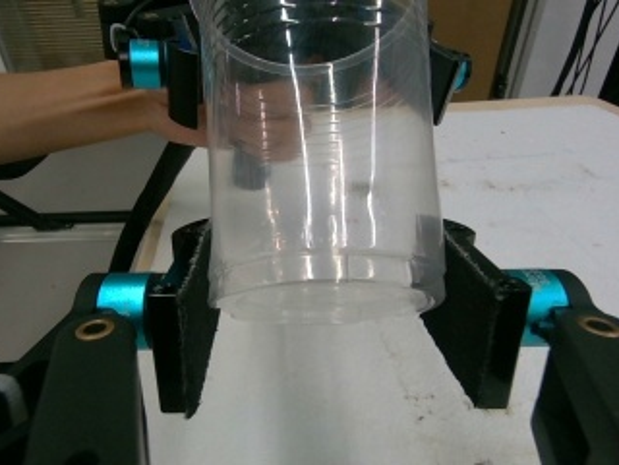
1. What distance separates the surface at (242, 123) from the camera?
It's 80 millimetres away.
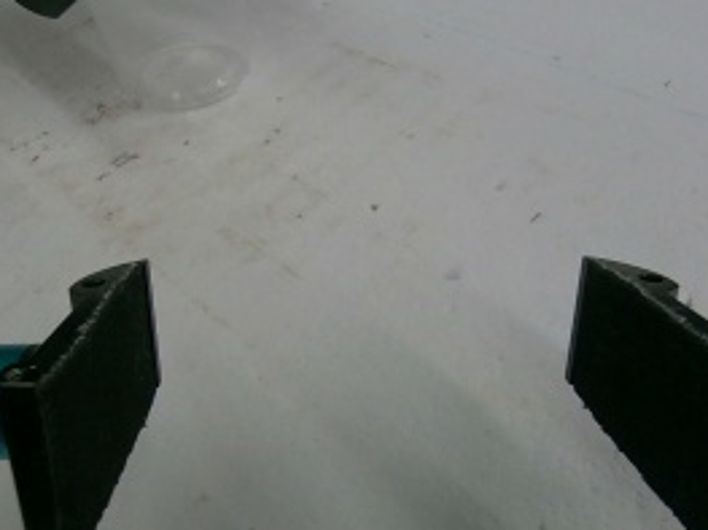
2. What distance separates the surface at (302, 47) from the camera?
It's 229 millimetres away.
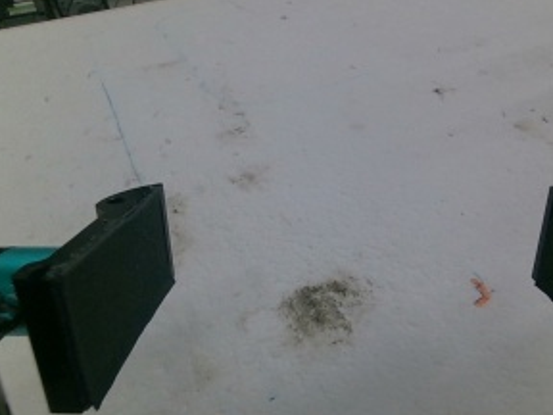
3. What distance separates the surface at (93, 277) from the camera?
It's 74 millimetres away.
